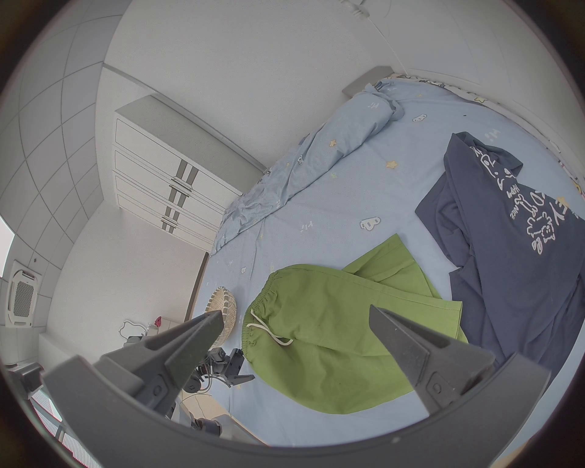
Compute the depth of the point at (388, 229) in camera coordinates. I need it in centimeters. -> 32 cm.
I want to know how far the point at (388, 229) is from the point at (209, 145). I need it in centimeters. -> 171 cm.
Report the depth difference of the point at (268, 189) with respect to the point at (425, 242). I need it in centimeters. -> 59 cm.
